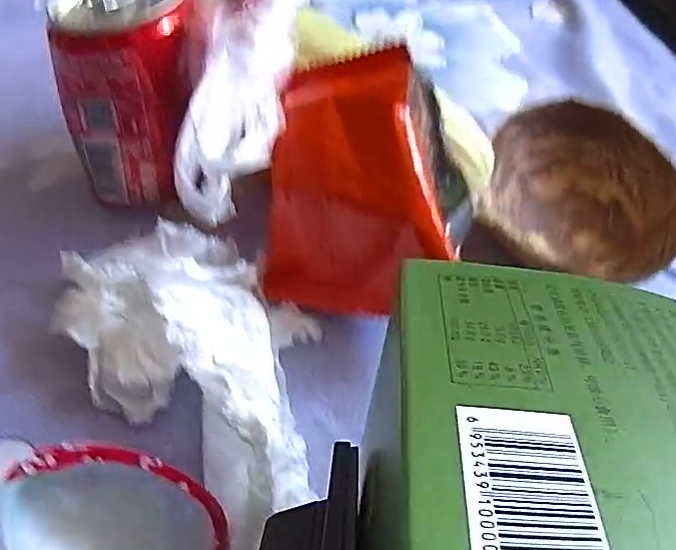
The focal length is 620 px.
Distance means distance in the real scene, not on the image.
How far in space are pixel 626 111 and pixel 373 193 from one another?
219 mm

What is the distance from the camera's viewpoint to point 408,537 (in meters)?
0.07

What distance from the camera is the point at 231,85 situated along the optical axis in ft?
0.61

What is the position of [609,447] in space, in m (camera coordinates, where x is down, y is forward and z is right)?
(0.024, 0.078, 0.038)

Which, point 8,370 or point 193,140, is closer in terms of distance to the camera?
point 193,140

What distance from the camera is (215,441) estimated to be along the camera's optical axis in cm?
18.8

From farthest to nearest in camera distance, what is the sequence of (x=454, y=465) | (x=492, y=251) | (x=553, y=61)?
(x=553, y=61) > (x=492, y=251) > (x=454, y=465)

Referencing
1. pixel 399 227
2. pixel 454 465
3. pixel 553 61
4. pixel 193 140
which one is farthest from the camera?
pixel 553 61

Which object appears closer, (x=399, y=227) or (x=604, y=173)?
(x=399, y=227)

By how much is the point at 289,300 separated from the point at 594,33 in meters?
0.30

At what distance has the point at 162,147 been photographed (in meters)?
0.23

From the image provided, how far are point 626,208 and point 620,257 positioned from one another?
28 millimetres

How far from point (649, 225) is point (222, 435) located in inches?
8.00

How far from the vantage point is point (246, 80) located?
7.41 inches

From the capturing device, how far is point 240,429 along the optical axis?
0.16 metres

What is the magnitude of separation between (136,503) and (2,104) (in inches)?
9.31

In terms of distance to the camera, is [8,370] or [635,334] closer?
[635,334]

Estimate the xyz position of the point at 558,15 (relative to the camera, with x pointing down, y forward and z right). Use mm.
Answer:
(-187, 392, 155)

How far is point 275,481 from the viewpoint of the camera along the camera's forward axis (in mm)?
164

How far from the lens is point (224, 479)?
0.17 meters

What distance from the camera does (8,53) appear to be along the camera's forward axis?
318 millimetres

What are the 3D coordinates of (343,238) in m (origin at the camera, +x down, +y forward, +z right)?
(-0.012, 0.210, 0.002)

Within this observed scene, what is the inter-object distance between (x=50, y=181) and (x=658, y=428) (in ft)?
0.85
